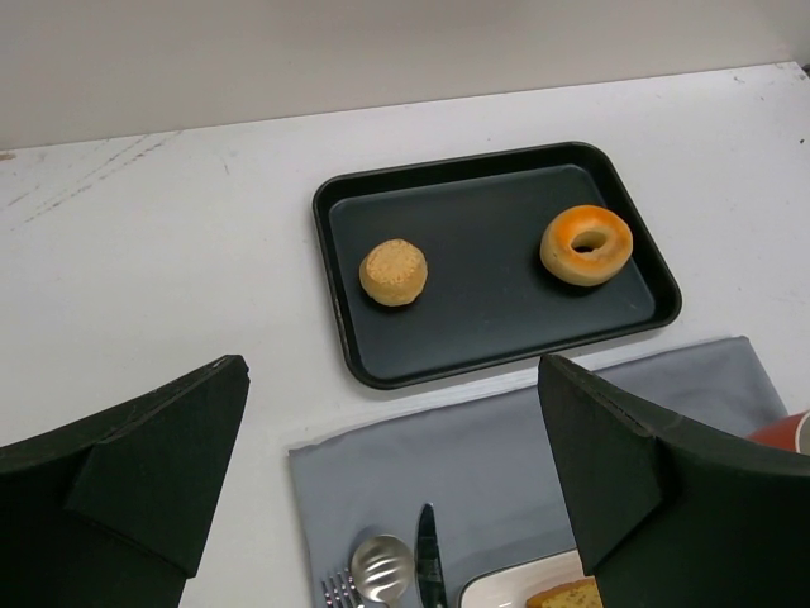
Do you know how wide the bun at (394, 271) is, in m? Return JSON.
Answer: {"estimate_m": 0.061}
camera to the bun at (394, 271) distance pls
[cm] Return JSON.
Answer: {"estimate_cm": 46.3}
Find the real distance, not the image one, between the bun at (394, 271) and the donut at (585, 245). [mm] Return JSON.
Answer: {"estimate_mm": 207}
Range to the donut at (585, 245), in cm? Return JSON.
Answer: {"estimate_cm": 51.6}
